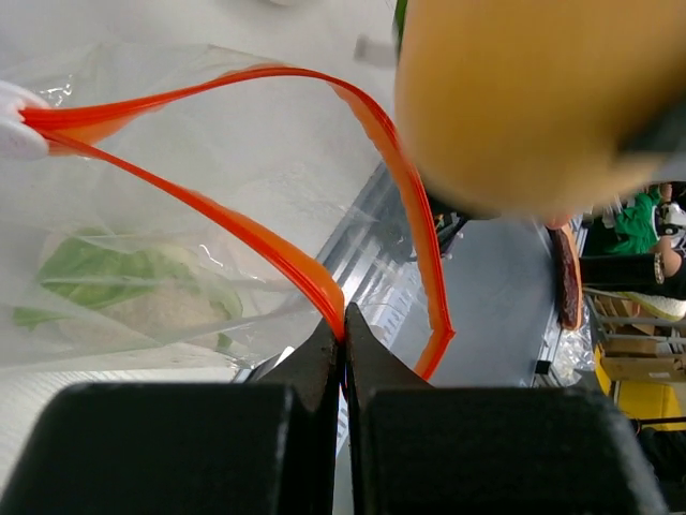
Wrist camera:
1. Estimate the camera's range to the spot at pixel x=405, y=226.
a) 123.8 cm b) 185.3 cm c) 55.3 cm d) 82.7 cm
c)
2. Which of these two is further from the camera: the spot at pixel x=560, y=340, the spot at pixel x=510, y=340?
a) the spot at pixel x=510, y=340 b) the spot at pixel x=560, y=340
b)
3. Where along the depth axis is the spot at pixel x=331, y=131, counting from the camera?
a) 131.2 cm b) 79.1 cm c) 47.7 cm
c)
4. The spot at pixel x=182, y=365 closer than 71 cm to the lens?
a) Yes b) No
a)
5. Say which is nearer to the lens: the spot at pixel x=570, y=374 or the spot at pixel x=189, y=347.
a) the spot at pixel x=570, y=374 b) the spot at pixel x=189, y=347
b)
